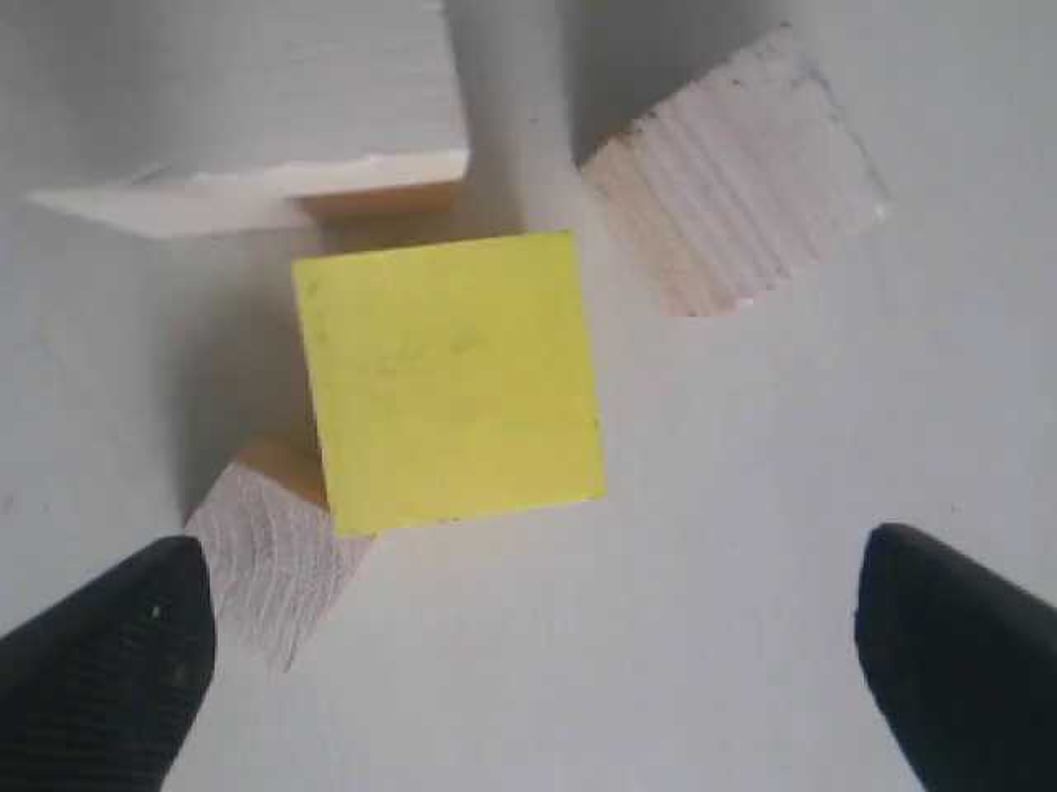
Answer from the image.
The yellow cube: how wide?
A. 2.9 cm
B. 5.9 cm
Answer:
B
